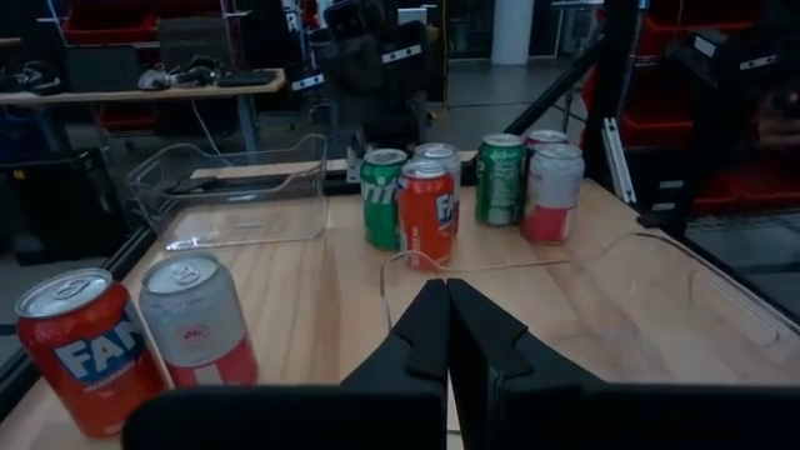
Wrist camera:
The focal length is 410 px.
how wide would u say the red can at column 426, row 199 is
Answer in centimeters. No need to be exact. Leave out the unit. 6
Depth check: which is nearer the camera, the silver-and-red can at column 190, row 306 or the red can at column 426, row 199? silver-and-red can
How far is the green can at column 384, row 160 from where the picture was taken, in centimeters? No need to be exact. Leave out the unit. 49
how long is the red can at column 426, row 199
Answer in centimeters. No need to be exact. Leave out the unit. 11
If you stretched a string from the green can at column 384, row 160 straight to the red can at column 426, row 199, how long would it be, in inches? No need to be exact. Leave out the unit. 3
